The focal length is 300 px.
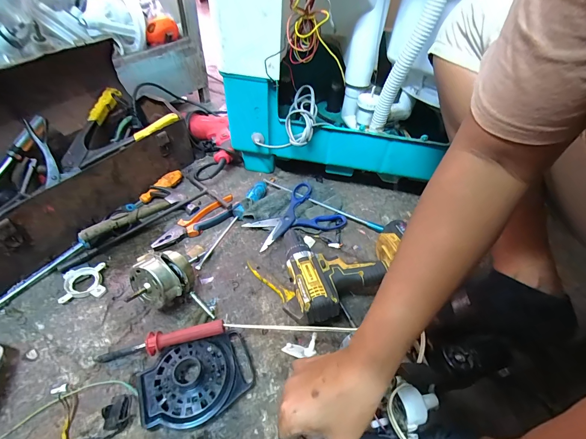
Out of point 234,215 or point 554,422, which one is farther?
point 234,215

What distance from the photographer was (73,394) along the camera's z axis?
0.389 m

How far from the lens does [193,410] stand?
36.9 cm

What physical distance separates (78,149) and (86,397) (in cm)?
43.4

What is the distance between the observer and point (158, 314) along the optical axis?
0.479 meters

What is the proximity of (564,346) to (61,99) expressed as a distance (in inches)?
38.33

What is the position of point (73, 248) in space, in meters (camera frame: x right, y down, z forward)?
(-0.392, 0.052, 0.537)

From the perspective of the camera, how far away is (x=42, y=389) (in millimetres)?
394

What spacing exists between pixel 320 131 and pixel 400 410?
0.477m

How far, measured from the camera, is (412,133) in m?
0.795

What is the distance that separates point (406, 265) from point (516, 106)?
0.153m

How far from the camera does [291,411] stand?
267mm

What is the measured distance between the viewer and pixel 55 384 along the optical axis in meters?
0.398

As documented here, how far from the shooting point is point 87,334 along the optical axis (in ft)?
1.454

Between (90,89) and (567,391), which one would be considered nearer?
(567,391)

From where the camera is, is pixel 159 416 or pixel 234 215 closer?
pixel 159 416

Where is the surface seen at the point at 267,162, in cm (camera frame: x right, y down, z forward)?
(-6.0, -13.6, 71.6)

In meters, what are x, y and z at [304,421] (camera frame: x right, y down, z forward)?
(0.010, 0.176, 0.262)

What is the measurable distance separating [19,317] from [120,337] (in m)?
0.163

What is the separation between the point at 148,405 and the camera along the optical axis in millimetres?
375

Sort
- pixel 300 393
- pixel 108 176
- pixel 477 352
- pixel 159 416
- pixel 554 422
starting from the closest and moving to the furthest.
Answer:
pixel 554 422
pixel 300 393
pixel 159 416
pixel 477 352
pixel 108 176

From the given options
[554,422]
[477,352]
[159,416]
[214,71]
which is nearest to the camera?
[554,422]

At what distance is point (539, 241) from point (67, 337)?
0.668 meters
